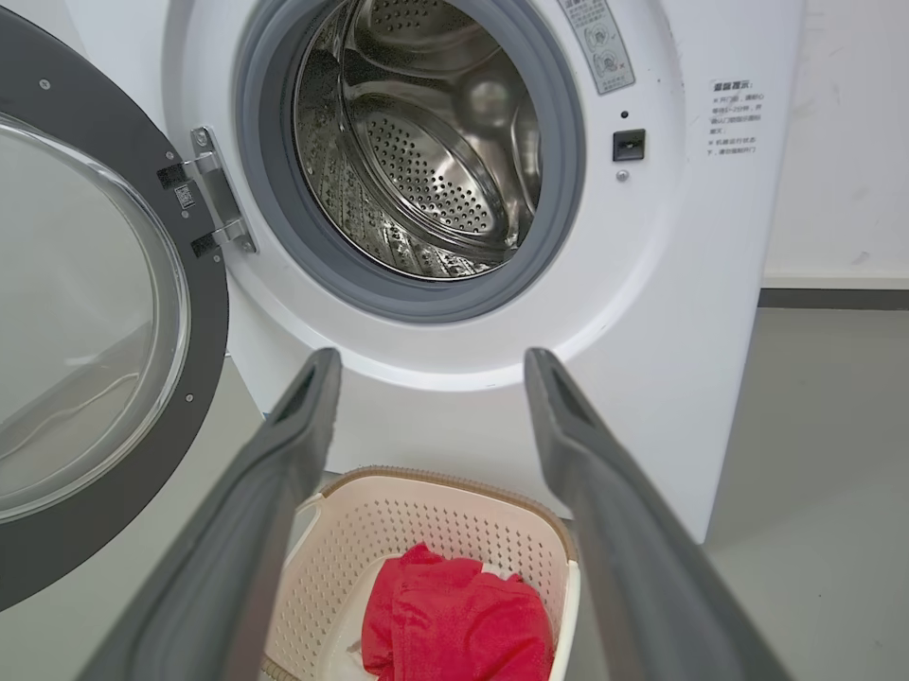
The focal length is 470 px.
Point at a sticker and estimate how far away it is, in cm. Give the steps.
Location: (736, 107)
Endpoints: (734, 155), (738, 79)
Span in pixels = √((738 - 734)² + (155 - 79)²) = 76 px
True span ≈ 4.7 cm
Depth = focal length × true span / span in pixels = 470 × 4.7 / 76 = 29.1 cm
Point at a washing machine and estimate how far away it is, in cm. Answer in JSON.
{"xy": [429, 185], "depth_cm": 82.7}
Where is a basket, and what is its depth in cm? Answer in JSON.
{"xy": [386, 509], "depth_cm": 60.1}
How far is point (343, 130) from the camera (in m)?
0.813
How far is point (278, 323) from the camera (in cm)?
59.1
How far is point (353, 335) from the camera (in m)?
0.576
